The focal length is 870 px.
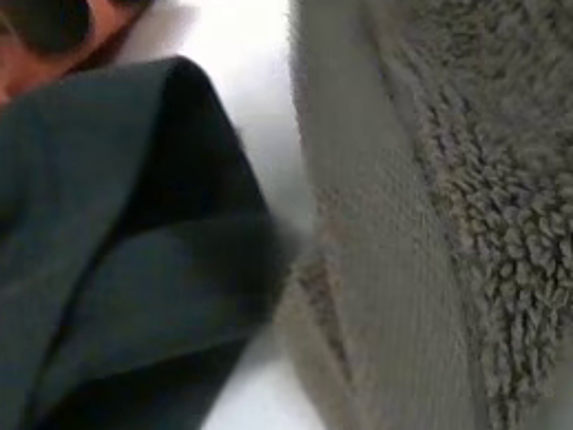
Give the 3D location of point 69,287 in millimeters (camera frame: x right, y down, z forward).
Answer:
(-41, 14, 171)

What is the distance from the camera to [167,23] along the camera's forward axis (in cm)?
33.0

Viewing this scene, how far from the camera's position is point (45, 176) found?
0.671 feet

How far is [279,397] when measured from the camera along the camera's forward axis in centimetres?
16.9

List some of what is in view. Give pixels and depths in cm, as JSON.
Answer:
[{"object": "dark cloth", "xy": [56, 326], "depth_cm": 16.8}]

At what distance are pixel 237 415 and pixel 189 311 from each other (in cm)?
2.4

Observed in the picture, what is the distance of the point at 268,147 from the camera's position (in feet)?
0.740

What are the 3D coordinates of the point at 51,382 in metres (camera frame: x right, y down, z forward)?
(-0.043, 0.030, 0.165)

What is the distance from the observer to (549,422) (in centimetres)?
12.5

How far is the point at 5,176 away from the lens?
0.686 feet

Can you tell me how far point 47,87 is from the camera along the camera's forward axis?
21.6 cm

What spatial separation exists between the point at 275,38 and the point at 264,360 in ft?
0.379

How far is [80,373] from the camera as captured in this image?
6.49 inches
